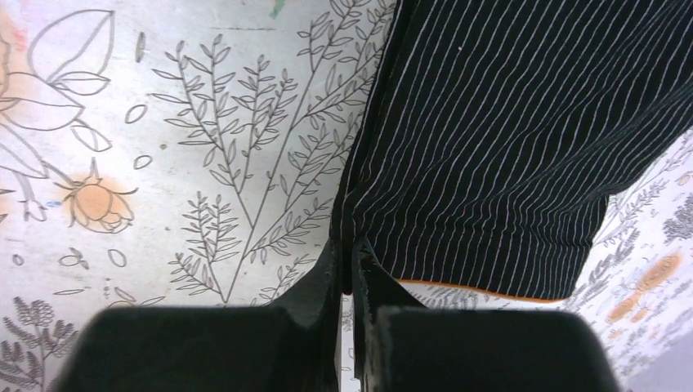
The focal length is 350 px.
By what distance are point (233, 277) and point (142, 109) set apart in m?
0.074

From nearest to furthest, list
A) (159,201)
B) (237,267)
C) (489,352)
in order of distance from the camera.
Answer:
(489,352) → (159,201) → (237,267)

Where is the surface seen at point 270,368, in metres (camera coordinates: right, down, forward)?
(-0.007, 0.015, 0.032)

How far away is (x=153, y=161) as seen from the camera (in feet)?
0.366

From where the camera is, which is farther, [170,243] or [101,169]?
[170,243]

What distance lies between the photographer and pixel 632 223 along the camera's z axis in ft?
0.741

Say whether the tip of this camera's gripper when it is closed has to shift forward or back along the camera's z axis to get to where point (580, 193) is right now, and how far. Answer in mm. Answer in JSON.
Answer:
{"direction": "forward", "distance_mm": 19}

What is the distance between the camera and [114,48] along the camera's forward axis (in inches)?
3.67

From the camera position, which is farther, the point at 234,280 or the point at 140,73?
the point at 234,280

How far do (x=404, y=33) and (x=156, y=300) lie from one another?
0.137m

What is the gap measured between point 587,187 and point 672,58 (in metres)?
0.059

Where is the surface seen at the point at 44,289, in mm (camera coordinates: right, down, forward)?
(-107, 31, 122)

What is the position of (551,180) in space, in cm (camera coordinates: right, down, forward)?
(9.1, -0.9, 15.9)

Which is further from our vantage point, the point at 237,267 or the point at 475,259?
the point at 475,259

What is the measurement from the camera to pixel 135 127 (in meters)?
0.105

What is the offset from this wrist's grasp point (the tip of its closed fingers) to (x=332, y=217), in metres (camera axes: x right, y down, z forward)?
(-0.007, -0.011, 0.000)

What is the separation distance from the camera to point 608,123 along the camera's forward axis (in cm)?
14.9

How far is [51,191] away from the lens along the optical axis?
107 mm

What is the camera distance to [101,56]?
93 mm

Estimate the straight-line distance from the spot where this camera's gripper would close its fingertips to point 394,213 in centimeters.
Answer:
2.4

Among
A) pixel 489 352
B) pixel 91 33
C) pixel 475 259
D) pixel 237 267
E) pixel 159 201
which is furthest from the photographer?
pixel 475 259

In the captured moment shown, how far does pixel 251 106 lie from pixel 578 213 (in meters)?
0.164

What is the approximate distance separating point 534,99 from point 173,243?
0.492ft

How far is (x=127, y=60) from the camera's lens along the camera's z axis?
96mm

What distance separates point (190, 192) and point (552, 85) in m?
0.143

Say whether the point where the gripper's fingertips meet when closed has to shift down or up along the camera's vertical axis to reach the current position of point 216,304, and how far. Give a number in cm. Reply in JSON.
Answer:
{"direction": "down", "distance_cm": 2.6}

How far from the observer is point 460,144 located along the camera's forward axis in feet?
0.471
